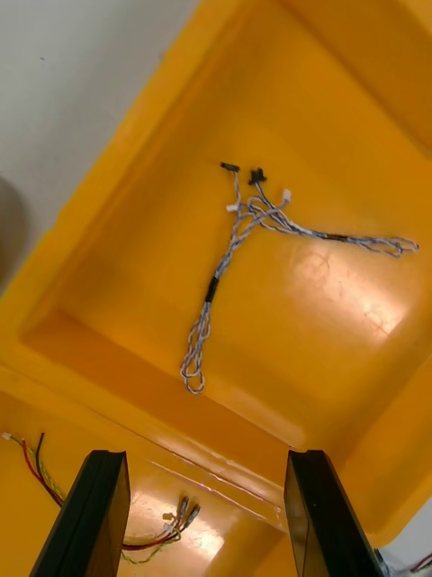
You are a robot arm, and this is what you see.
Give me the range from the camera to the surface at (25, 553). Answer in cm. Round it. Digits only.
30
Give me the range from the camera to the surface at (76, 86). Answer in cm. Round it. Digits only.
23
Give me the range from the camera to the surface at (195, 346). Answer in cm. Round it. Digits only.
29
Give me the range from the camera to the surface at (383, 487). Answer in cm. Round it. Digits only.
30
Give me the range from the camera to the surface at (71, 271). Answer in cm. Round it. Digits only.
23
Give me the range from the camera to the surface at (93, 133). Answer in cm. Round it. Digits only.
24
